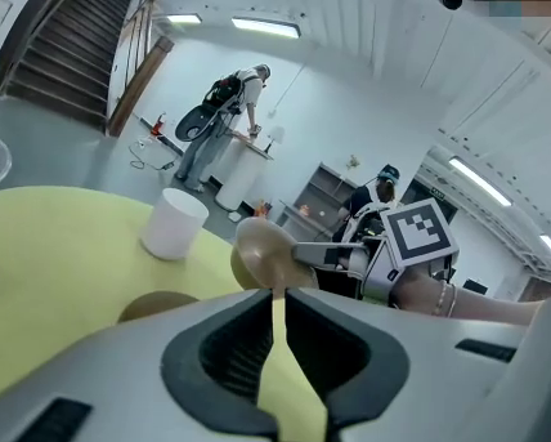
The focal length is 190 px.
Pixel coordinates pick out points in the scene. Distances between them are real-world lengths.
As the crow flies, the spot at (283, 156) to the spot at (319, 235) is 1.06 m.
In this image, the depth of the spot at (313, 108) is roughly 2.19 m.
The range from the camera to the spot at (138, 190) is 1.29 m.
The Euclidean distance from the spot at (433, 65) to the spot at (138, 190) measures 3.10 m.
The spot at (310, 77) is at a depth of 2.18 m.
